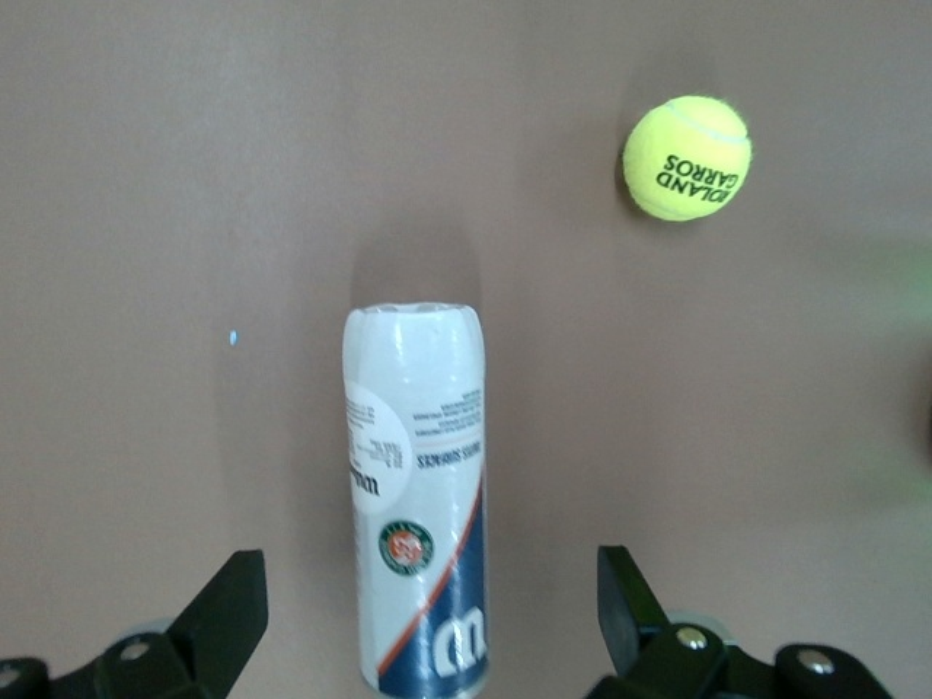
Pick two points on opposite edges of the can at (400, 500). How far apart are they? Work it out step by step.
Physical size ~ 6.8 cm
Endpoints: (352, 501), (484, 500)
Apparent size = sqrt((484 - 352)**2 + (501 - 500)**2) = 132 px
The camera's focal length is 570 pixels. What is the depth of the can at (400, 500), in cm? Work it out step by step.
Depth = focal length * physical size / apparent size = 570 * 6.8 / 132 = 29.4 cm
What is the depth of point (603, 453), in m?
0.378
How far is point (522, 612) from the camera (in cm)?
38.5
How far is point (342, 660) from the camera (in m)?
0.361
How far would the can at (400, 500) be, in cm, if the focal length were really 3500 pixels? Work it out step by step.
Depth = focal length * physical size / apparent size = 3500 * 6.8 / 132 = 180.3 cm
